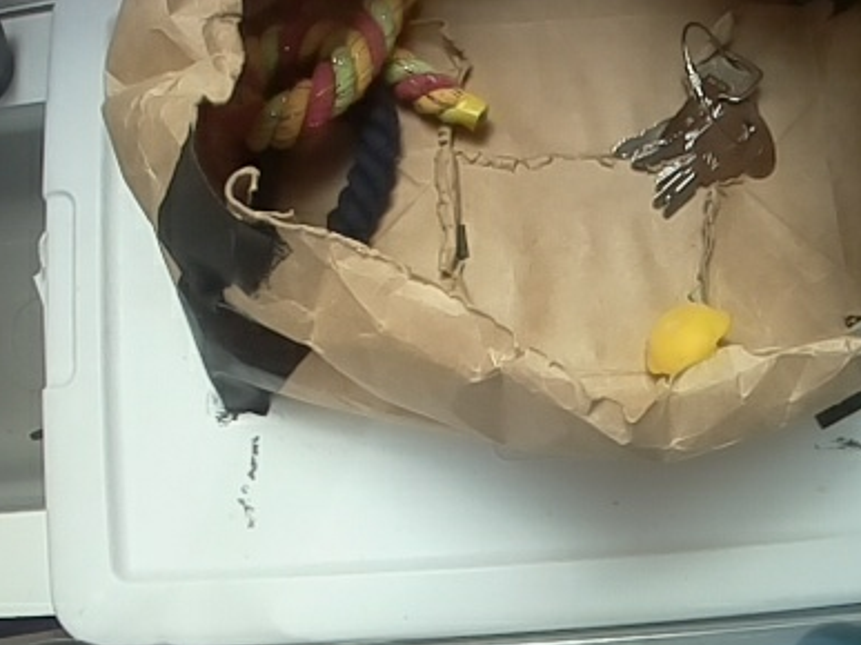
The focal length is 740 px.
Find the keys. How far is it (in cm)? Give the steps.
Location: (701, 132)
Edges: (663, 212), (750, 60)
Apparent span = sqrt((750 - 663)**2 + (212 - 60)**2) = 175 px
True span ~ 7.2 cm
Distance = focal length * true span / apparent span = 740 * 7.2 / 175 = 30.4 cm
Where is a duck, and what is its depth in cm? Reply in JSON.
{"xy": [688, 339], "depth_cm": 26.8}
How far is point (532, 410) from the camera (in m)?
0.174
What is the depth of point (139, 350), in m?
0.300
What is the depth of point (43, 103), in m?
0.320
